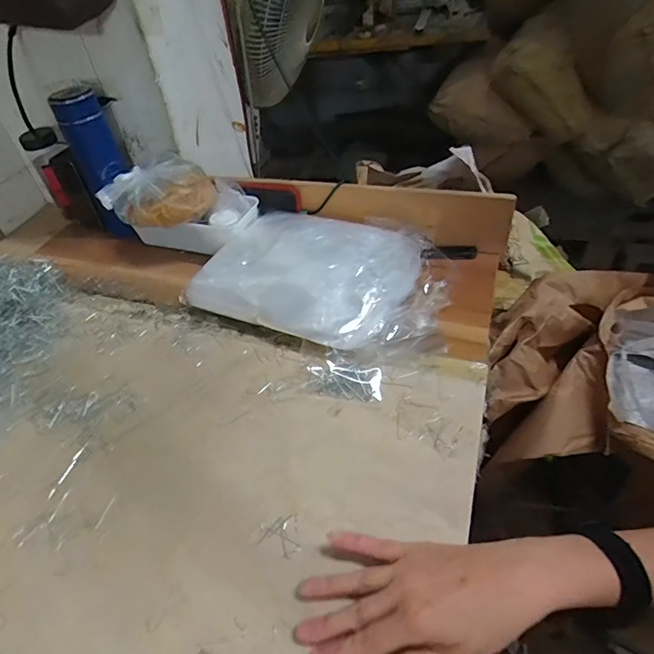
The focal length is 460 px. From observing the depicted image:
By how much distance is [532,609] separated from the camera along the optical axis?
30.6 cm

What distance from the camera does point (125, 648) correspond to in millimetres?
344

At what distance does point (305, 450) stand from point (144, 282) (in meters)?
0.374

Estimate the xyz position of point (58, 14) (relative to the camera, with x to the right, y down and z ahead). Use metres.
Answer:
(-0.308, -0.359, 0.508)

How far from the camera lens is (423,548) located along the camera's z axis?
14.14 inches

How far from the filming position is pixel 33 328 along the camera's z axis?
0.588 meters

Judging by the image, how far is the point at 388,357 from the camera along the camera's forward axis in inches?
20.71

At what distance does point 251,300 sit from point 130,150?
14.23 inches

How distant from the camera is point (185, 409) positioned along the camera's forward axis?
0.494 meters

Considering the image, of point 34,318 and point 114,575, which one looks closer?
point 114,575

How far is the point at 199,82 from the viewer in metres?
0.710

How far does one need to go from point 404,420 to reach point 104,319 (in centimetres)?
42.0

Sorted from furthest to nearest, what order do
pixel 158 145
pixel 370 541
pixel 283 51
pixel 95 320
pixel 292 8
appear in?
pixel 283 51 > pixel 292 8 > pixel 158 145 > pixel 95 320 > pixel 370 541

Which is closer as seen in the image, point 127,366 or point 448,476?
point 448,476

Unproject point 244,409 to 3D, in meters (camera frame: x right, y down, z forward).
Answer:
(-0.090, 0.089, 0.492)

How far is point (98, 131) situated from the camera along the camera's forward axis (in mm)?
645

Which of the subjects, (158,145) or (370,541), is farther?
(158,145)

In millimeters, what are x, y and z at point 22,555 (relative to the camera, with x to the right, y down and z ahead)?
(-271, 203, 396)

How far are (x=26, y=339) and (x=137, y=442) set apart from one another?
0.244 m

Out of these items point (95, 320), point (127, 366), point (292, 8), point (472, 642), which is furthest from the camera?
point (292, 8)

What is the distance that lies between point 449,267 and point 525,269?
22.7 cm

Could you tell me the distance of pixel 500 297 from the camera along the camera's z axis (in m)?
0.722

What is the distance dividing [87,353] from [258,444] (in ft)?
0.878
